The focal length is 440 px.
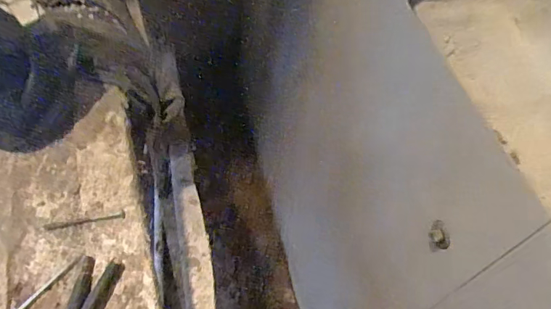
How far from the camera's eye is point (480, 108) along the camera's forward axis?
497mm

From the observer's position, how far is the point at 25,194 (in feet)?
1.450

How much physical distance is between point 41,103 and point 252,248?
101.8 cm

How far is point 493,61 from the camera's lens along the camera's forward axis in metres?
0.534

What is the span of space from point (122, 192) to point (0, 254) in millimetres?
119

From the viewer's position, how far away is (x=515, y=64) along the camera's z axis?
20.87 inches

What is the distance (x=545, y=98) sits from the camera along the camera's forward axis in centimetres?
50.2

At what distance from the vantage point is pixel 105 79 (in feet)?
1.726

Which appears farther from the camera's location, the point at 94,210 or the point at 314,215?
the point at 314,215

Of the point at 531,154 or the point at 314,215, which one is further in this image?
the point at 314,215

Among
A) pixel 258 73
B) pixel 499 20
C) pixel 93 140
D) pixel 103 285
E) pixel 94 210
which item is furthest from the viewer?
pixel 258 73

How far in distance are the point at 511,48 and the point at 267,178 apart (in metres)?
1.012

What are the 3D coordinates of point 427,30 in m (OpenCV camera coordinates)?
(0.196, -0.161, 0.566)

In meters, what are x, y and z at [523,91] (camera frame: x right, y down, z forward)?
(0.290, -0.073, 0.510)

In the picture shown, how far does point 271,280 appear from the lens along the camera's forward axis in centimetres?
139.5

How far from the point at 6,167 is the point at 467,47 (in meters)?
0.548

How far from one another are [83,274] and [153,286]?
0.209 ft

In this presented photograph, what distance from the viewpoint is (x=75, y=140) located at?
0.485m

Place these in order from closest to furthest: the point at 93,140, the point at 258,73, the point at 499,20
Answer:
the point at 93,140 → the point at 499,20 → the point at 258,73

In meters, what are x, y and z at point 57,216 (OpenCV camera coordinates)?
(-0.213, 0.061, 0.428)

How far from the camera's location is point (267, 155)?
1474 mm

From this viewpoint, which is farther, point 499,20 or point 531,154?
point 499,20

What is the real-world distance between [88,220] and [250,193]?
104.5 centimetres
